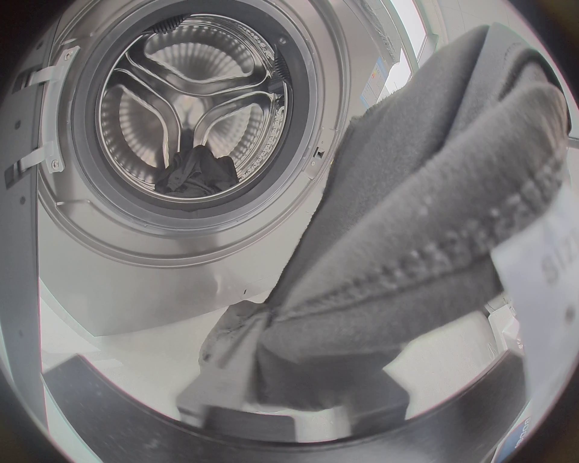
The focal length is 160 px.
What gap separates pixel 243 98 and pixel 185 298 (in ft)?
1.775

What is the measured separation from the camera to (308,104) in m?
0.199

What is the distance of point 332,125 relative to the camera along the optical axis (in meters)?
0.249

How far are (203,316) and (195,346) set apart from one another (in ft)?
0.286

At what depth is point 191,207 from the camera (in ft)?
0.816

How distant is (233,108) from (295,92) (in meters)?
0.265

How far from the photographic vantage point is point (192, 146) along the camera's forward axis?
1.160 ft

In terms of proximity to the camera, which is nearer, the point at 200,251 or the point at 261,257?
the point at 200,251

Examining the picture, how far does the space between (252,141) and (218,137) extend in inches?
4.99

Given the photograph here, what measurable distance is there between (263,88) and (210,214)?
0.424 metres

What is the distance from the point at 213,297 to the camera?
353 mm

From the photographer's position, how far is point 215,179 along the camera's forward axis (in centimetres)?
33.0

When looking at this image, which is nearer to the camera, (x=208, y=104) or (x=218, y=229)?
(x=218, y=229)

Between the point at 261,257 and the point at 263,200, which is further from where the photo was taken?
the point at 261,257

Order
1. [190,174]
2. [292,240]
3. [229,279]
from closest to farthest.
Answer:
[190,174], [229,279], [292,240]

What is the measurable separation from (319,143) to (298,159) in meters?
0.054

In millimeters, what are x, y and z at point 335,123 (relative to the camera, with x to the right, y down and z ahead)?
(87, -199, 248)

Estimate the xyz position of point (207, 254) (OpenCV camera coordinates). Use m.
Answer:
(-0.146, 0.041, 0.260)

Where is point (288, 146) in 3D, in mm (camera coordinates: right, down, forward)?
(-1, -153, 261)

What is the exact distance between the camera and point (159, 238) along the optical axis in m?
0.187

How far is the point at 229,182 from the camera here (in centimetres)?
34.3

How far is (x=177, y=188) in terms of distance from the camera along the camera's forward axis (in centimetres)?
26.7

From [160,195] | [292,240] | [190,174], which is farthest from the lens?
[292,240]
